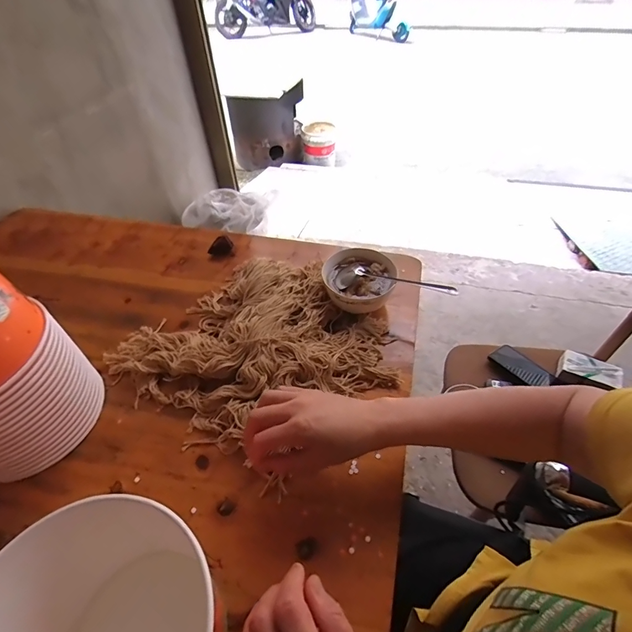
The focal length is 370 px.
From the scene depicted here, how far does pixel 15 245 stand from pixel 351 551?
803 millimetres

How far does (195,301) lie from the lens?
1.903 ft

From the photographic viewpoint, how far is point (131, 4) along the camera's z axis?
3.375 feet

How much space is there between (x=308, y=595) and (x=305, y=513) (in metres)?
0.123

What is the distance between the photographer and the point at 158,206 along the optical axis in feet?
4.128

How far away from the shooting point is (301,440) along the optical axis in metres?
0.336

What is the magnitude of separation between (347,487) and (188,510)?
0.562 ft

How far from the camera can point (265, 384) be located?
444mm

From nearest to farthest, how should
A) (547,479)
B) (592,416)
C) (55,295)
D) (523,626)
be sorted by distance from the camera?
(523,626), (592,416), (547,479), (55,295)

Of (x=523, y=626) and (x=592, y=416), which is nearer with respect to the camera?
(x=523, y=626)

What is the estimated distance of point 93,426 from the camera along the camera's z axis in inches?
17.62

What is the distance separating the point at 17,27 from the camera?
0.758m

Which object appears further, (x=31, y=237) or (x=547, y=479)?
(x=31, y=237)

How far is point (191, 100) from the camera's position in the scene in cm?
131.7

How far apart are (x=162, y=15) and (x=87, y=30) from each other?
0.333 m

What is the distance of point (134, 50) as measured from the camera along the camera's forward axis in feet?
3.459

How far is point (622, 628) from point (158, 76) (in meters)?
1.474

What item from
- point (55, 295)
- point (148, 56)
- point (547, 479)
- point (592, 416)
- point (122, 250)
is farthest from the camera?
point (148, 56)

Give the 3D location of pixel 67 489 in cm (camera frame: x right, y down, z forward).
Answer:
(-27.2, 19.0, 40.1)

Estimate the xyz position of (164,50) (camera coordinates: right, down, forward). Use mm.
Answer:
(-482, -845, 1165)

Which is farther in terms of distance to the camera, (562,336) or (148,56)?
(562,336)

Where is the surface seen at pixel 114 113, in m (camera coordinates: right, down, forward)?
(-0.556, -0.559, 1.012)

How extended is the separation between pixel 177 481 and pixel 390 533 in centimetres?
23.6
